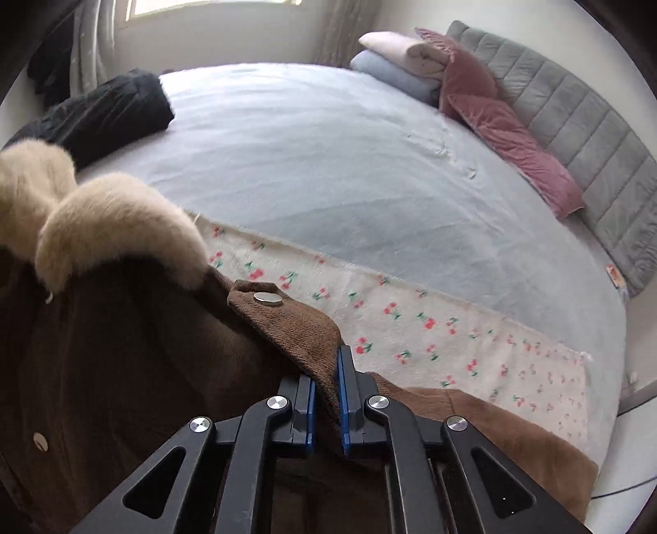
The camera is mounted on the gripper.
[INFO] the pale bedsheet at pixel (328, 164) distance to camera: 30 centimetres
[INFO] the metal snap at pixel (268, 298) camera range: 13 centimetres
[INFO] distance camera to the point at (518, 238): 34 centimetres
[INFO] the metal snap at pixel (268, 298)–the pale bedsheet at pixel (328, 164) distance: 24 centimetres
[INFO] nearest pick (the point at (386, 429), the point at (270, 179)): the point at (386, 429)
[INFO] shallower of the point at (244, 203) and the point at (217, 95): the point at (244, 203)
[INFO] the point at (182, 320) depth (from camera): 11 centimetres
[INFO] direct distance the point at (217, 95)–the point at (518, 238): 67 centimetres
